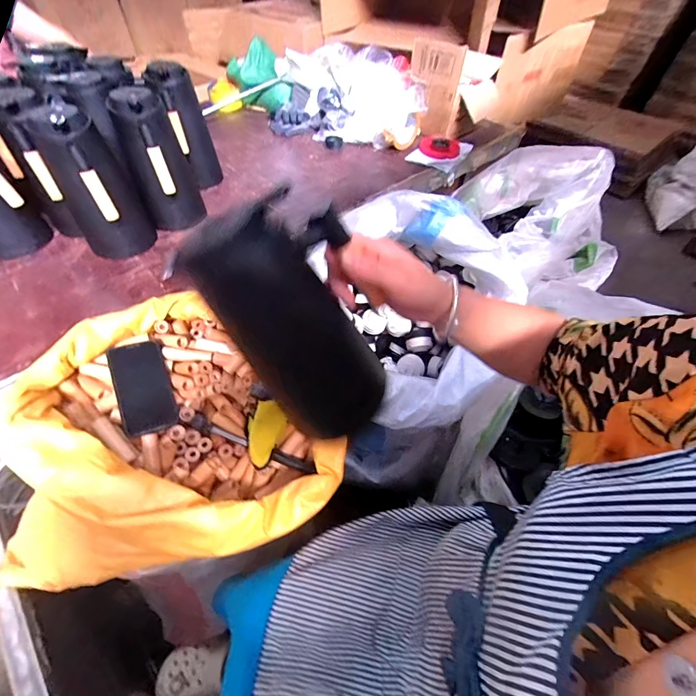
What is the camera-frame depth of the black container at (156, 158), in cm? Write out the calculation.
Edge pixels: (121, 86), (185, 229)
Actual span across the line of sight ~ 33.7 cm
Apparent span = sqrt((185 - 121)**2 + (229 - 86)**2) = 157 px
Focal length ~ 330 px
Depth = focal length * actual span / apparent span = 330 * 33.7 / 157 = 70.8 cm
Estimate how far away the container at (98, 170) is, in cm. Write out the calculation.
Edge pixels: (50, 103), (131, 257)
Actual span across the line of sight ~ 33.6 cm
Apparent span = sqrt((131 - 50)**2 + (257 - 103)**2) = 174 px
Depth = focal length * actual span / apparent span = 330 * 33.6 / 174 = 63.7 cm
